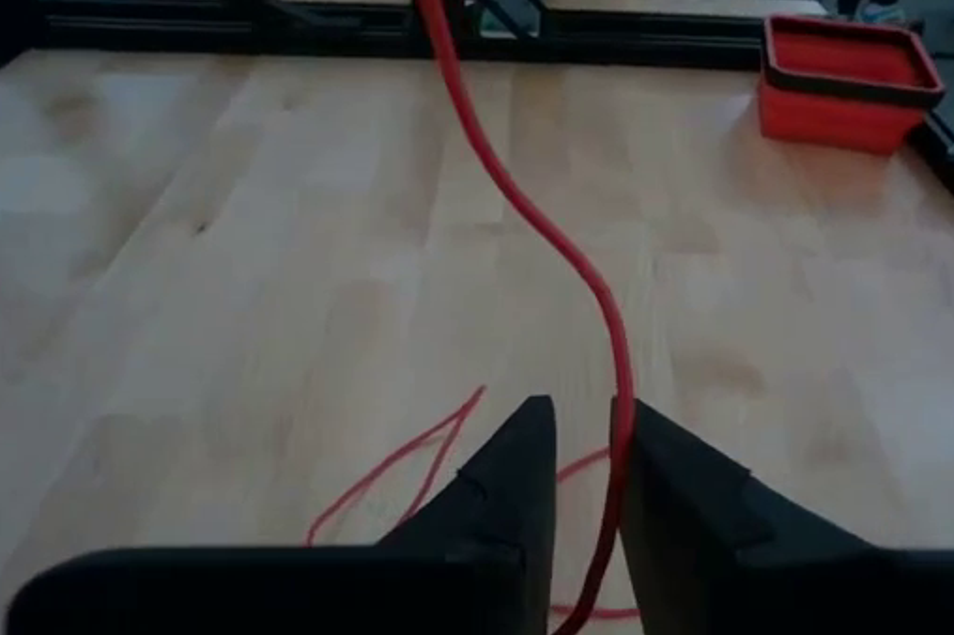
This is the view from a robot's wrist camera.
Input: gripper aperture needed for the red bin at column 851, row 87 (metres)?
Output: Probably around 0.114 m.
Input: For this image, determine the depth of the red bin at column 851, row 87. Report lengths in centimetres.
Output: I'd estimate 40.0 cm.
